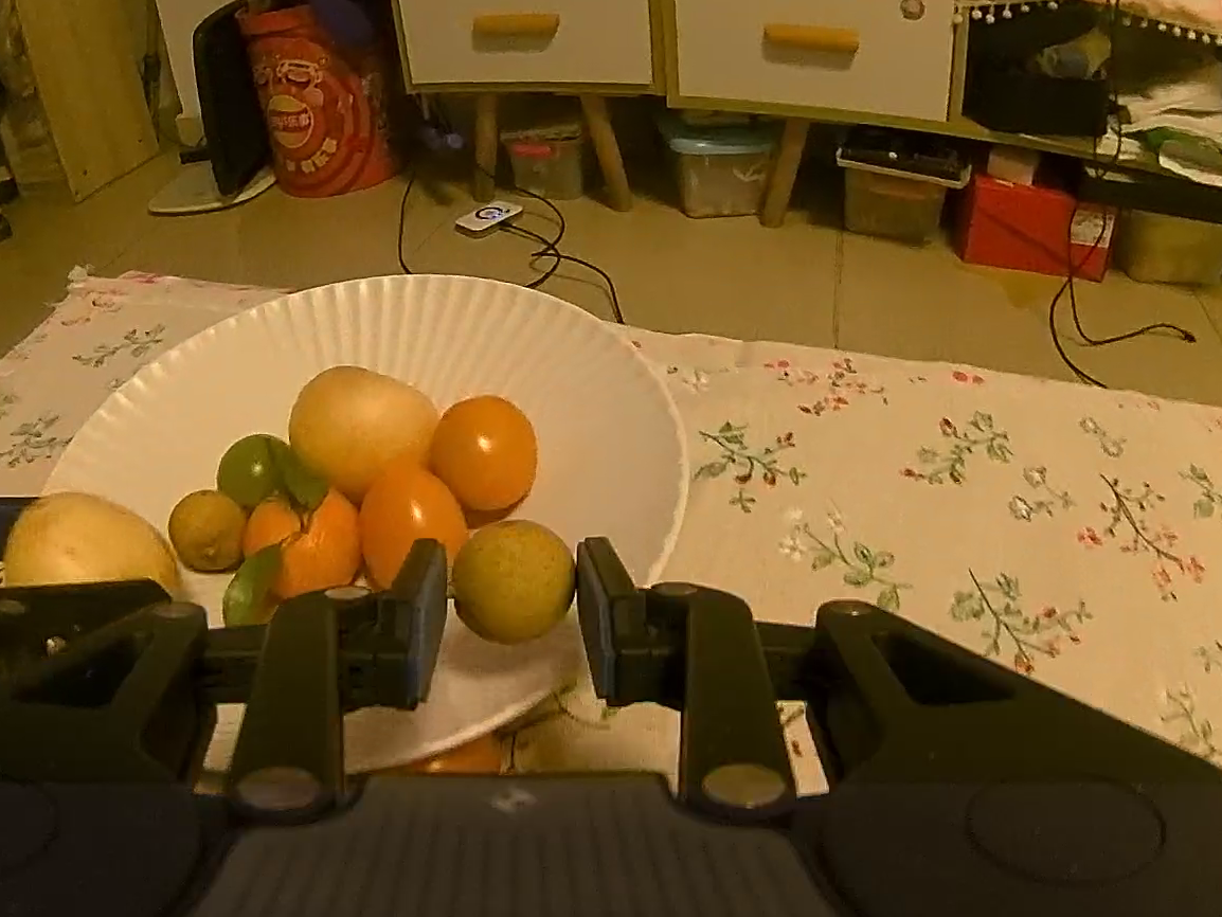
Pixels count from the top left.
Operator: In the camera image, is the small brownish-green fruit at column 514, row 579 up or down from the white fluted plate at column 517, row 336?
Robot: down
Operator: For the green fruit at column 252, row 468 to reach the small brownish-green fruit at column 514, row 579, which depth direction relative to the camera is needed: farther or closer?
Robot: closer
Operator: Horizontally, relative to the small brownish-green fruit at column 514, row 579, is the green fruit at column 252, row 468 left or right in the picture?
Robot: left
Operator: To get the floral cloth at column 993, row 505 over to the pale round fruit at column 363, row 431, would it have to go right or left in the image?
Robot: left
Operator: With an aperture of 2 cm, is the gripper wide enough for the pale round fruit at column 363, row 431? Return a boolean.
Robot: false
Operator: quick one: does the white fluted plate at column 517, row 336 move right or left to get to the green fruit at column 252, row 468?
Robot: left
